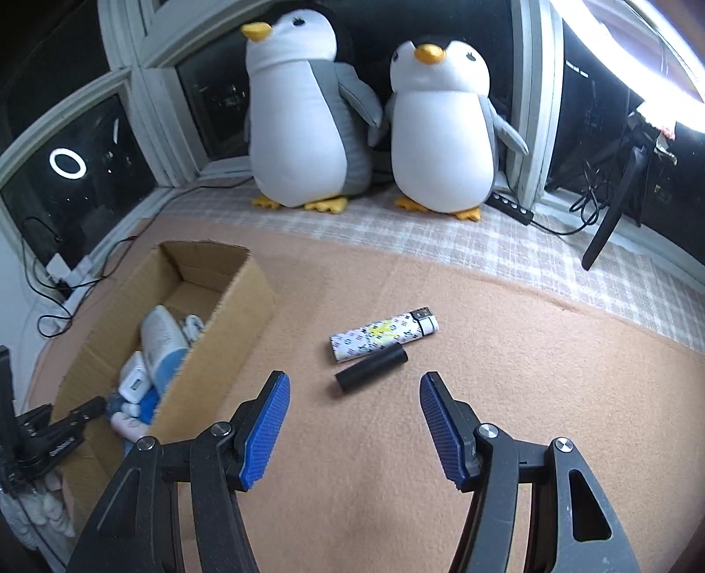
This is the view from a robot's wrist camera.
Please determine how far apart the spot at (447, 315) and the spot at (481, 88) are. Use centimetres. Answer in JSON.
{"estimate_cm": 23}
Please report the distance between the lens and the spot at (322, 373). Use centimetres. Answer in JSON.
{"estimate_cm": 20}
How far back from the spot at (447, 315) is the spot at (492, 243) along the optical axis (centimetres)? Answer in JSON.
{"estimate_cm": 5}
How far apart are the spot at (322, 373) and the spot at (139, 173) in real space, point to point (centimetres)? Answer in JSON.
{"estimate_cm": 68}
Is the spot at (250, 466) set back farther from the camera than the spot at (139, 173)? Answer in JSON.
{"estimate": false}
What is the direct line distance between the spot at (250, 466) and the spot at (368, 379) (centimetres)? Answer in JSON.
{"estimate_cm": 12}
